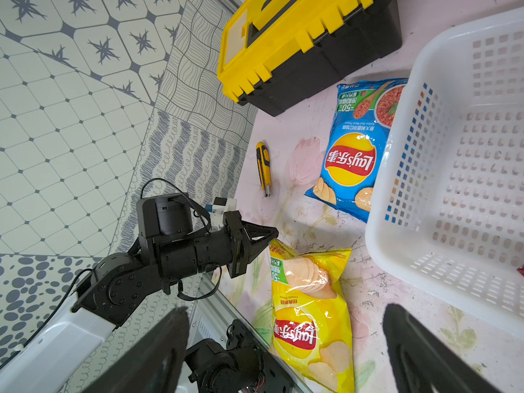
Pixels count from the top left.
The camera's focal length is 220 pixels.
To keep the white basket seen at (488,172) in the shot while discarding one half, right or left, which half goes?
Left.
Going by the picture, should the blue chip bag seen at (368,100) be shifted left or right to make it less off-centre?
Left.
